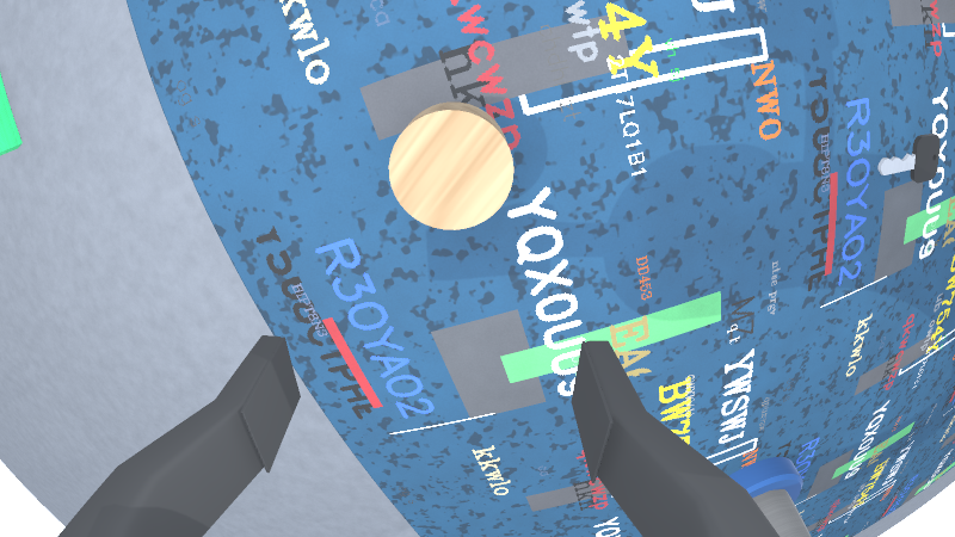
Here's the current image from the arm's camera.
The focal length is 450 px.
### Approach-axis distance from fingertips to the cylinder @ (x=451, y=166), please.
roughly 0.044 m

### Relative to the hand, does pixel (x=484, y=383) fall on the left or right?
right

### Looking at the image, does the key @ (x=917, y=161) sit to the right of the end effector? (yes/no)
yes

